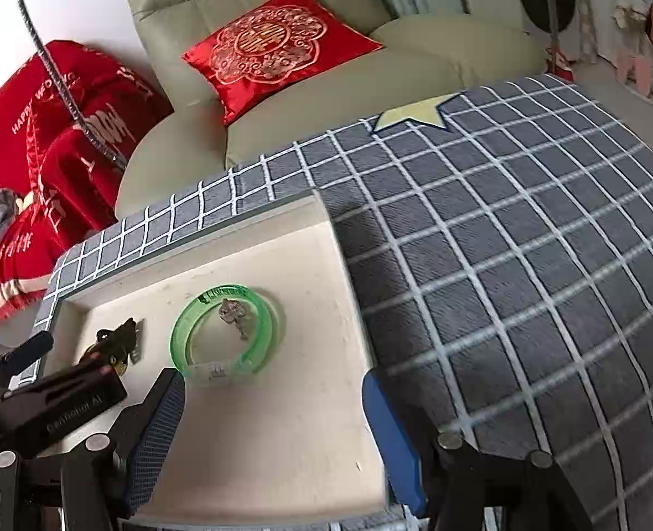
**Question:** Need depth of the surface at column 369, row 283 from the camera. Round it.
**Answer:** 9 inches

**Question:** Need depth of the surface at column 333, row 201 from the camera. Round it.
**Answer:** 11 inches

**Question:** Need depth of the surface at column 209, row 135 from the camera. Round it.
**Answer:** 26 inches

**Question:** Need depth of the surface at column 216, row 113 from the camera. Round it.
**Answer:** 31 inches

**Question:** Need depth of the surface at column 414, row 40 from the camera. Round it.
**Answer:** 26 inches

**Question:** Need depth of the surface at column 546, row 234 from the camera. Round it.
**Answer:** 8 inches

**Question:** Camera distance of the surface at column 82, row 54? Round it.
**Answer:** 37 inches

